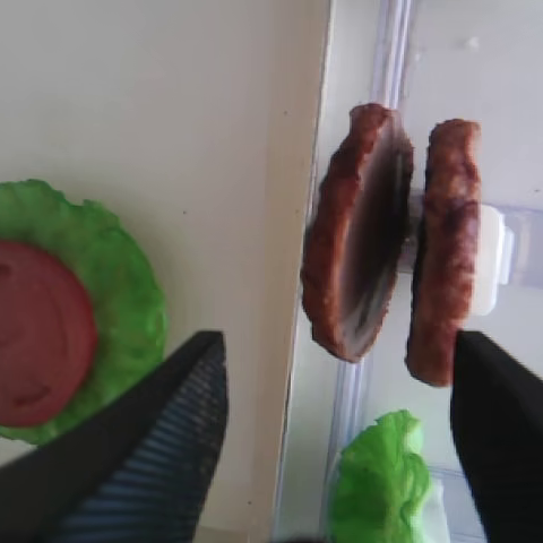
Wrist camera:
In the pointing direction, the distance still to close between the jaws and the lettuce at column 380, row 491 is 8.9 centimetres.
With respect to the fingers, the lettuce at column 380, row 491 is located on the right.
